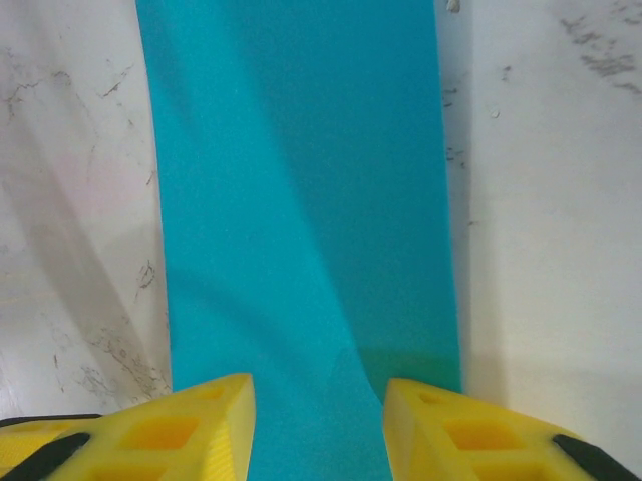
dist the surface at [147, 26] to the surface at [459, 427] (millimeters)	145
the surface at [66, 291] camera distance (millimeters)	195
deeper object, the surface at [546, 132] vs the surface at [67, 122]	surface at [67, 122]
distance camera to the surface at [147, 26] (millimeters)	128
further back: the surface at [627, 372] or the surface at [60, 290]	surface at [60, 290]
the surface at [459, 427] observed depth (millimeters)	70
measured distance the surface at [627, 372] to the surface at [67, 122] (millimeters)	207
